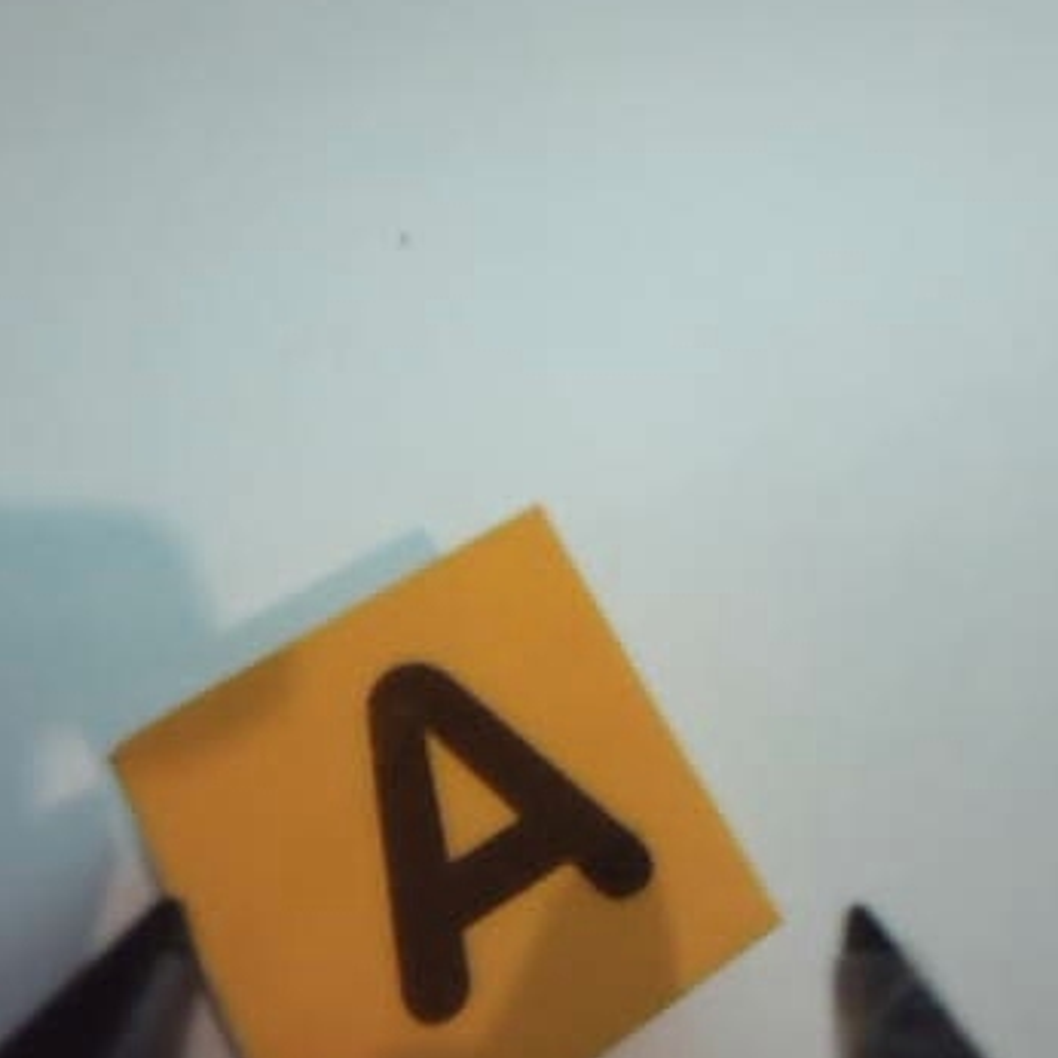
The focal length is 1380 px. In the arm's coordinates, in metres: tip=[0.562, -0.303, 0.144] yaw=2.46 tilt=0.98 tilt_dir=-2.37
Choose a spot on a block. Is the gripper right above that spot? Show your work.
Block: pixel (438, 842)
Going straight down, the gripper lands at: (470, 990)
Offset right in the picture ≈ -0.004 m
Offset up in the picture ≈ 0.012 m
Picture right, in the arm's axes = (cos(yaw), sin(yaw)) = (cos(2.46), sin(2.46)) = (-0.777, 0.630)
Picture up, in the arm's axes = (-sin(yaw), cos(yaw)) = (-0.630, -0.777)
Move = offset right × picture right + offset up × picture up = -0.004 × (-0.777, 0.630) + 0.012 × (-0.630, -0.777) = (-0.004, -0.012) m
New position = tip + move = (0.562, -0.303) + (-0.004, -0.012) = (0.558, -0.315) m
Distance to move = √((-0.004)² + (-0.012)²) = 0.013 m
Lined up (within 0.02 m)? 0.013 < 0.02, so yes
